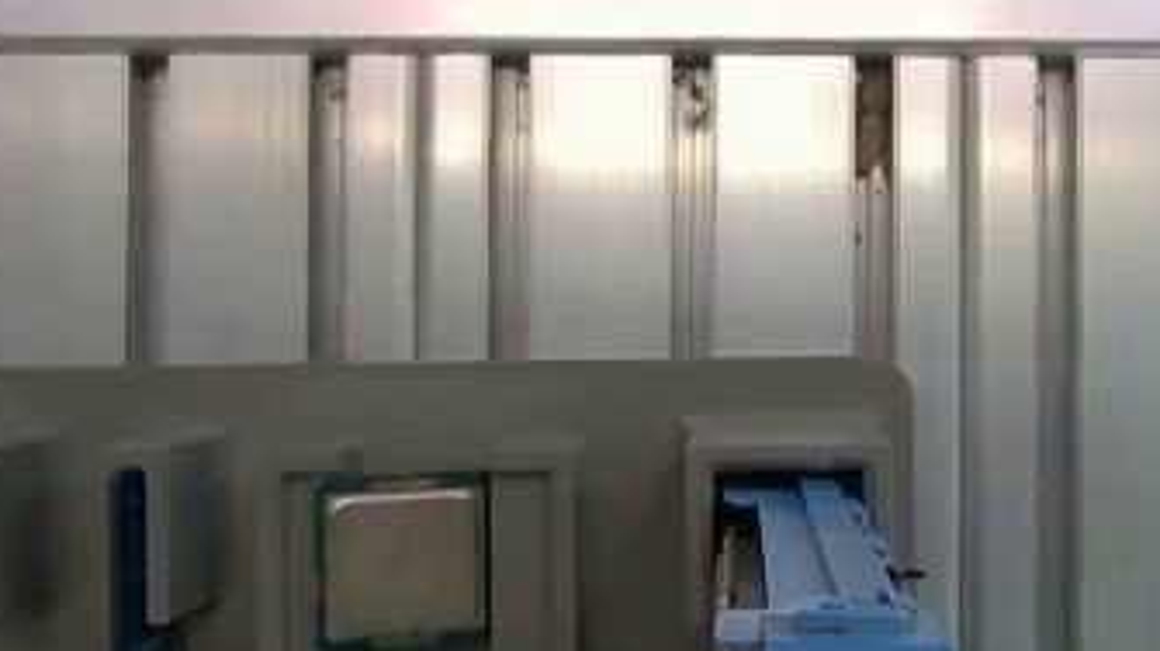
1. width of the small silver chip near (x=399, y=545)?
I'd put it at 3.3 centimeters.
